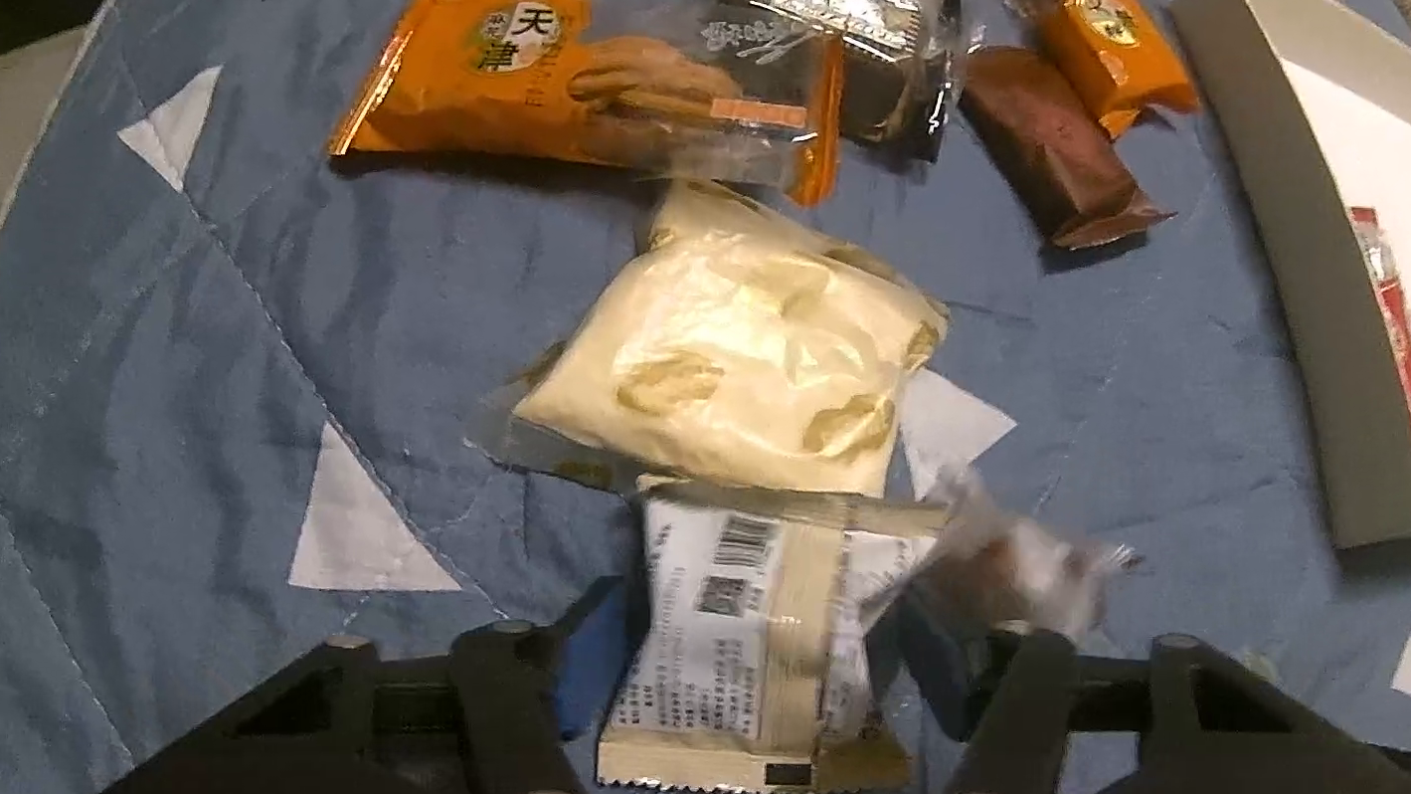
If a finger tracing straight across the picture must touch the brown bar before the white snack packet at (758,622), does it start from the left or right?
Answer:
Right.
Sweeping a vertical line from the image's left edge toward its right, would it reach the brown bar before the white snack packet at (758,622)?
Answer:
No.
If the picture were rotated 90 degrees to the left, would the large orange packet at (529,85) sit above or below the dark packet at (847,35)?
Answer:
Below.
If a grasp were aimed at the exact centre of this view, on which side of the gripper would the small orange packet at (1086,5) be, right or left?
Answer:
Right.
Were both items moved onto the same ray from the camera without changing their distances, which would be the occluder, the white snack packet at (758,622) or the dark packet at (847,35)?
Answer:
The white snack packet.
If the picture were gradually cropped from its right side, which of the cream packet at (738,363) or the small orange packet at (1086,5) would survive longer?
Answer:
The cream packet.
